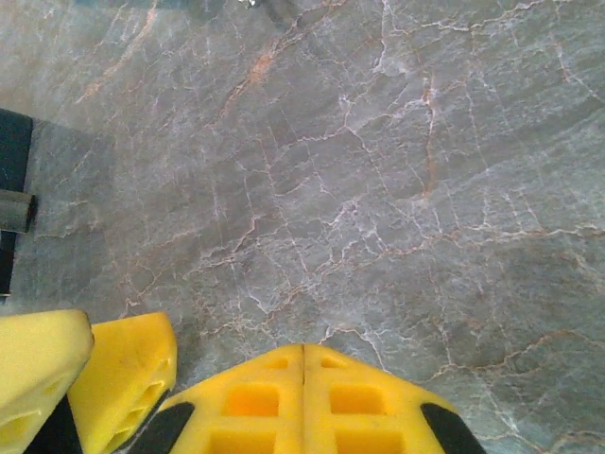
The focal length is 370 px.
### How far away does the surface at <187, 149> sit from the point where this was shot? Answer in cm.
19.8cm

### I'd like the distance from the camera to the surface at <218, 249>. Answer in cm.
17.8cm

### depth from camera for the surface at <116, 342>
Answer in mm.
147mm

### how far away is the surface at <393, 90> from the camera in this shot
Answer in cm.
13.5cm

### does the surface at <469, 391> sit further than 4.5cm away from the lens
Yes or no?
Yes

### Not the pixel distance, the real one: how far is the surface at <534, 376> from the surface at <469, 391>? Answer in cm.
1.9cm

